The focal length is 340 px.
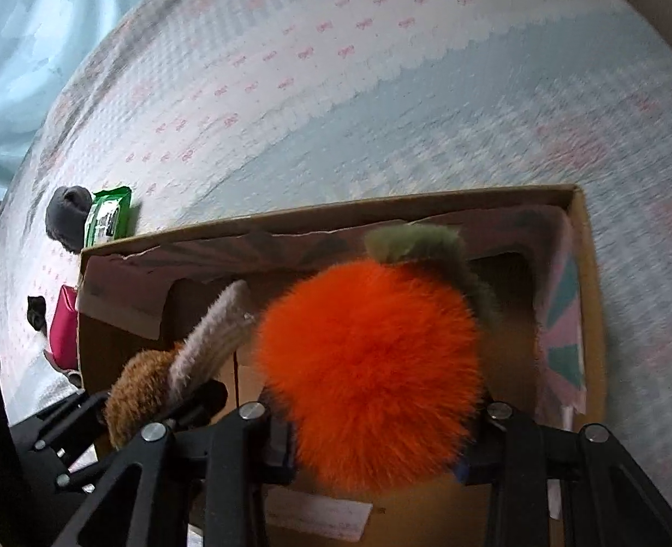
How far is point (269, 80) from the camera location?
0.271m

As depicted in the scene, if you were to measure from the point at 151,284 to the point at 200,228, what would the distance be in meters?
0.142

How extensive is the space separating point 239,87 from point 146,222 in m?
0.168

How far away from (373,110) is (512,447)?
23.5 cm

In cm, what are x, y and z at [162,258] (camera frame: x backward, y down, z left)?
(-20.2, -0.9, 11.6)

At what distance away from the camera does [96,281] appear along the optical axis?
212 mm

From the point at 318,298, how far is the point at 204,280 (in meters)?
0.194

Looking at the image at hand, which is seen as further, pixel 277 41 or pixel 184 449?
pixel 277 41

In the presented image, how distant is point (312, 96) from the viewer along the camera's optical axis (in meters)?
0.251

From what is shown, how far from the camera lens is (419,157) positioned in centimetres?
21.4

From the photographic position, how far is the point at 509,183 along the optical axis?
19.1 cm

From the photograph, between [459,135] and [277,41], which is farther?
[277,41]

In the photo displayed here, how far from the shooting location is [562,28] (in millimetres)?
180

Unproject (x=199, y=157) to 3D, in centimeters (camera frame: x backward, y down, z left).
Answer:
(-29.1, -11.0, 13.4)

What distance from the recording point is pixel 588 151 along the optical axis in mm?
172

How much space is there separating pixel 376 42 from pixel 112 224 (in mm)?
320

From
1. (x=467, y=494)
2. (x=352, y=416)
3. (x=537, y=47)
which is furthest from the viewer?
(x=537, y=47)

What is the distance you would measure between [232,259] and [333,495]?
15.4 cm

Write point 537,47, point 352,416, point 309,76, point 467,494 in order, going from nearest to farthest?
point 352,416 → point 467,494 → point 537,47 → point 309,76

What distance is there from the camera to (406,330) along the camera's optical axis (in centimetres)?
7.7

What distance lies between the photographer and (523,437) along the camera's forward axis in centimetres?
6.3

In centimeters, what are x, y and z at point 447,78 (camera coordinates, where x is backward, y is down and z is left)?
(-21.2, -14.8, -8.1)
